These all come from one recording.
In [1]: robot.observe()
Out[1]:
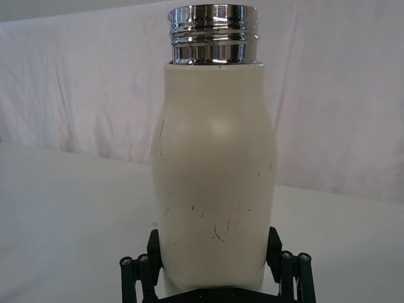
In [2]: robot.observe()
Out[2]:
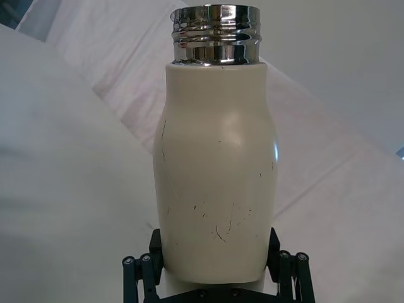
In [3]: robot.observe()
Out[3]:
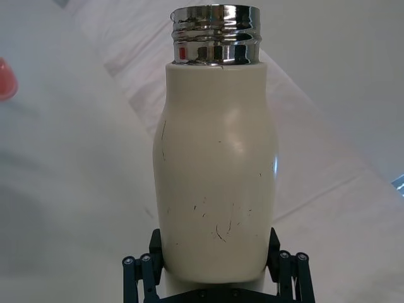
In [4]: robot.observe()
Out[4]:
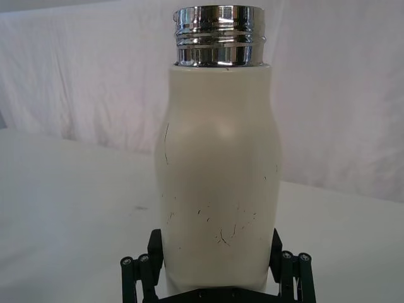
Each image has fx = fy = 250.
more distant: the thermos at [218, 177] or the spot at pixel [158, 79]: The spot at pixel [158, 79].
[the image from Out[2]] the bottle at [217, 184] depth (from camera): 12 cm.
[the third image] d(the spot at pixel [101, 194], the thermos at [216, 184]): 22 cm.
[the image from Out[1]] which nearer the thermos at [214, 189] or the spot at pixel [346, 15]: The thermos at [214, 189].
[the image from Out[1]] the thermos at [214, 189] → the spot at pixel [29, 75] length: 73 cm.
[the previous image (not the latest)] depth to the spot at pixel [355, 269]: 44 cm.
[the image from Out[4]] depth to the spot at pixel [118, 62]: 55 cm.
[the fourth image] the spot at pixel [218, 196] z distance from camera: 12 cm.
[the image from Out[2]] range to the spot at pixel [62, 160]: 34 cm.
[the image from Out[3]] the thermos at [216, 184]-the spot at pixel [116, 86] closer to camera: The thermos at [216, 184].
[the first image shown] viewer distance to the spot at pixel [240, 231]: 13 cm.
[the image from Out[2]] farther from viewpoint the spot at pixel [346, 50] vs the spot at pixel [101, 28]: The spot at pixel [101, 28].
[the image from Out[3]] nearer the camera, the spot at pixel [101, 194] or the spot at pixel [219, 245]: The spot at pixel [219, 245].
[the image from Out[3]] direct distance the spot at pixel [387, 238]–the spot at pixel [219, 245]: 44 cm.
